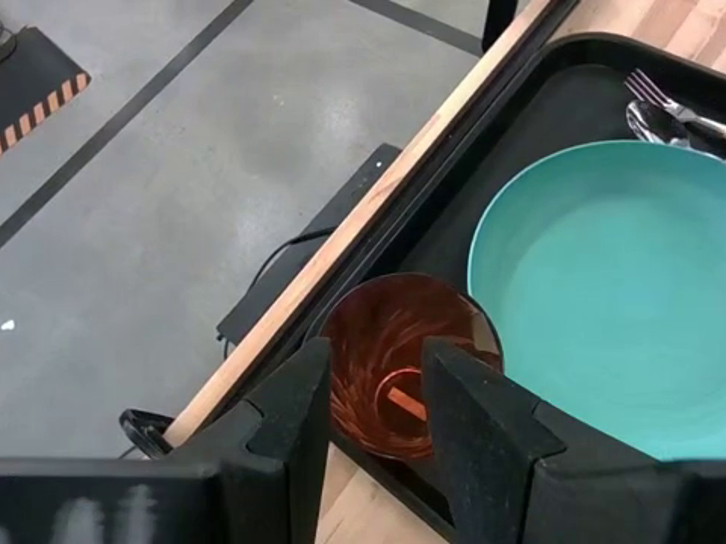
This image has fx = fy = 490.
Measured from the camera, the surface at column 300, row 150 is 1.56m away.
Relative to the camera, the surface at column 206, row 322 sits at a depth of 1.37m.
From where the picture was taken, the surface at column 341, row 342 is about 0.27m away.
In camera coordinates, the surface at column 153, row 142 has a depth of 1.64m.
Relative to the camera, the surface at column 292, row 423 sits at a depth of 0.07m.
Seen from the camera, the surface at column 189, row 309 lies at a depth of 1.39m.
